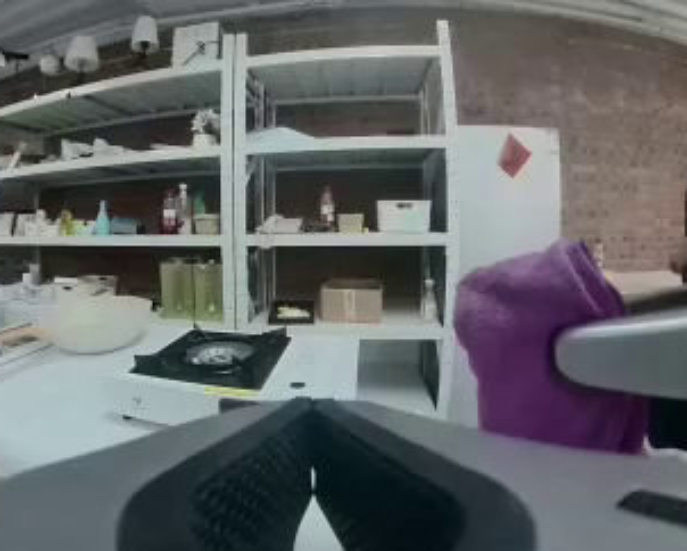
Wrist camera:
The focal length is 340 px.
Is distance camera to the surface at [563, 221] smaller than 0.9 m? Write 1 for yes and 0 for no. Answer: 0
Locate the cloth with one point. If something is missing from the image, reply 'absent'. Answer: [542, 344]
What distance is the surface at [19, 256] from the camera at? Use metres. Answer: 2.05 m
Does the photo show a stove? Write 1 for yes and 0 for no. Answer: 1
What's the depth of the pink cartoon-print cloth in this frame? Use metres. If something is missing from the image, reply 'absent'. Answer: absent
